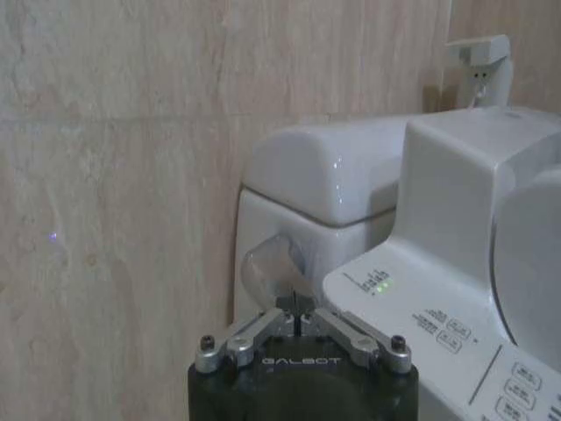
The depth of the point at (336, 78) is 47.9 centimetres.
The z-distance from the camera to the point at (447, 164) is 20.6 centimetres.
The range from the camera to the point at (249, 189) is 36.4 centimetres.
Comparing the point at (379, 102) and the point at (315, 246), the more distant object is the point at (379, 102).
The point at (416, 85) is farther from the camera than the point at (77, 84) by 43.1 centimetres.
